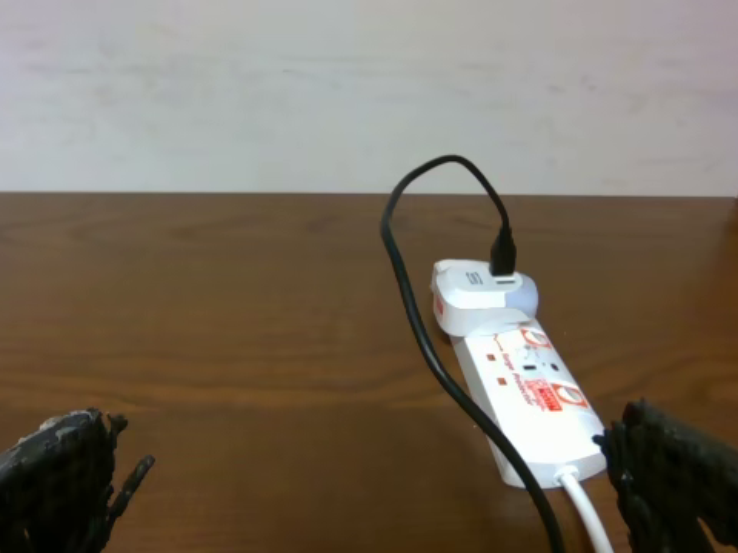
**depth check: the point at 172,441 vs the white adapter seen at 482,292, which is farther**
The white adapter seen at 482,292

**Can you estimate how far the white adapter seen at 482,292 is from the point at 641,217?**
344 millimeters

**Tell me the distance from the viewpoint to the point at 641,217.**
589 millimeters

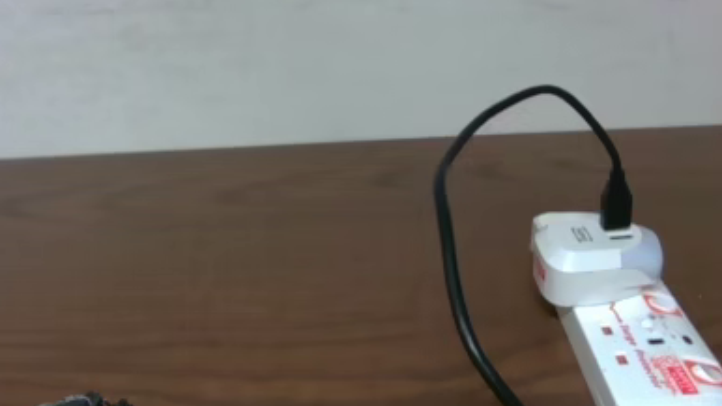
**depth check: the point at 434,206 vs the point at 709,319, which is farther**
The point at 434,206

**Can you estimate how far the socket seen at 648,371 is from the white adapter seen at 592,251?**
70 millimeters

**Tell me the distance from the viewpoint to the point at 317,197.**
532 millimeters

